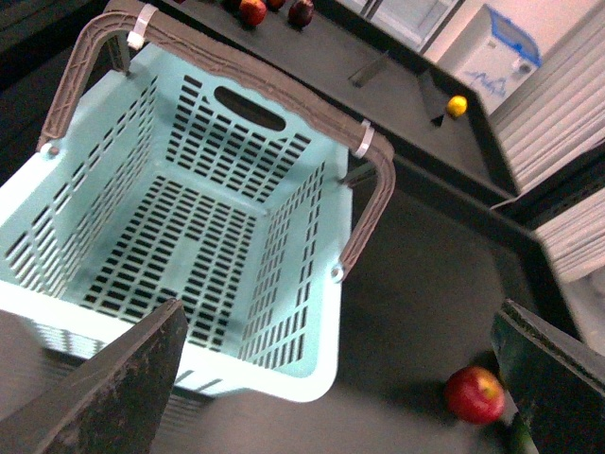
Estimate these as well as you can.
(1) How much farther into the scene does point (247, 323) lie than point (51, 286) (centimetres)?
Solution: 12.6 cm
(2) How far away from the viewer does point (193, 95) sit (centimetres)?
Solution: 49.6 cm
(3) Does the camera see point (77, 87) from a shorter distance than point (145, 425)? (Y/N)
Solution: N
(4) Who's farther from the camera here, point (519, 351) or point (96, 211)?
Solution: point (96, 211)
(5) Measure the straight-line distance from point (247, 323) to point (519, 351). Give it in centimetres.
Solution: 43.3 cm
